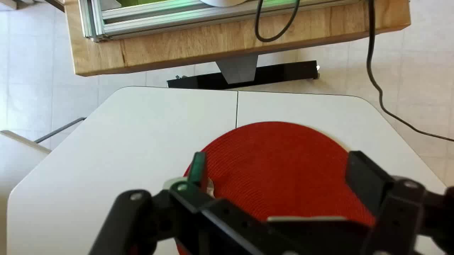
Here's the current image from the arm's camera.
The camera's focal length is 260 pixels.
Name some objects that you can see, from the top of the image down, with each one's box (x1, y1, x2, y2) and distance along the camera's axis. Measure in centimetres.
wooden workbench: [65, 0, 411, 76]; 48.1 cm
aluminum frame: [79, 0, 361, 42]; 49.5 cm
white chair: [0, 118, 85, 255]; 79.4 cm
red round placemat: [202, 122, 374, 226]; 47.5 cm

